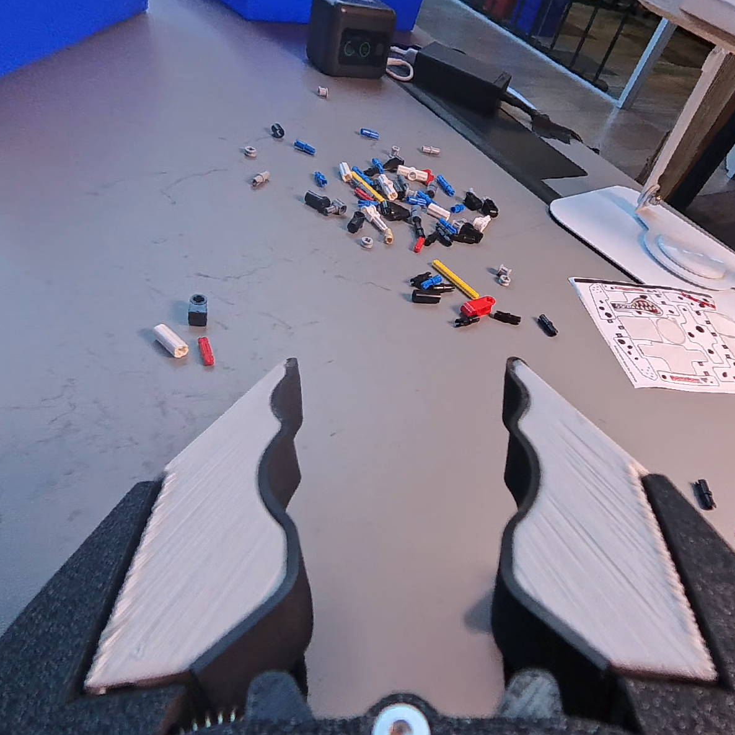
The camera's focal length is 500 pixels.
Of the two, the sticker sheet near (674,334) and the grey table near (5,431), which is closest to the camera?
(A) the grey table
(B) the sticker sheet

(A)

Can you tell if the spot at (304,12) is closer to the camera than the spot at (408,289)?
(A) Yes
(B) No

(B)

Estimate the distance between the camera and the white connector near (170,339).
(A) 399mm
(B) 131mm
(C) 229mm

(C)

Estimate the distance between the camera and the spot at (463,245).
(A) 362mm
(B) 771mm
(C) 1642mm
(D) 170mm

(A)

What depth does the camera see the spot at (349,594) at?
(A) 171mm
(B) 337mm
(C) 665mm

(A)

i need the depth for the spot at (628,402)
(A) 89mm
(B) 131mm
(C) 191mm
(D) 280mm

(D)

